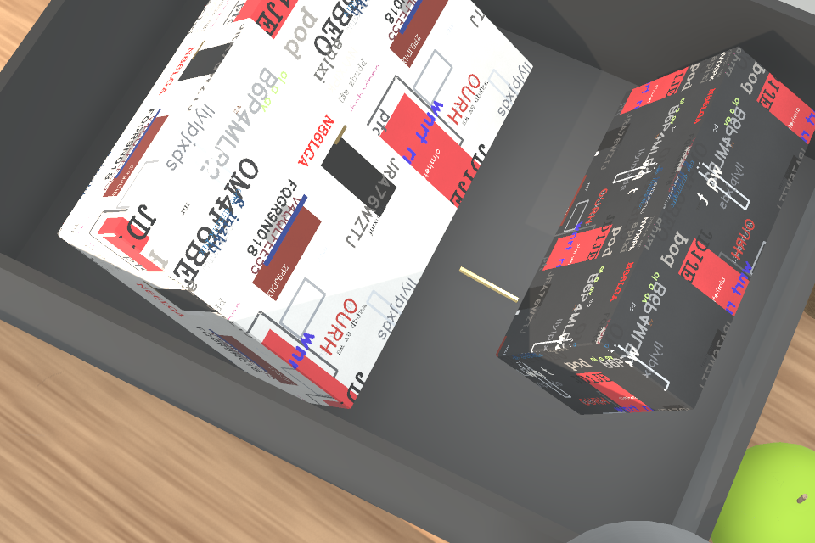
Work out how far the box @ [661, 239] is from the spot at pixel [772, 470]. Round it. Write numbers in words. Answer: Five inches.
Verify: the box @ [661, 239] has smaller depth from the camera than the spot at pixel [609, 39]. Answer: Yes.
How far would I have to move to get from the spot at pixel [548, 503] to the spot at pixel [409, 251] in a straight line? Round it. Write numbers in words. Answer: Six inches.
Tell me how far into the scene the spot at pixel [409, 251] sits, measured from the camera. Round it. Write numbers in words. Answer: Twenty-seven inches.
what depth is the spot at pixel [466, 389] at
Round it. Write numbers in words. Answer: Twenty-eight inches.
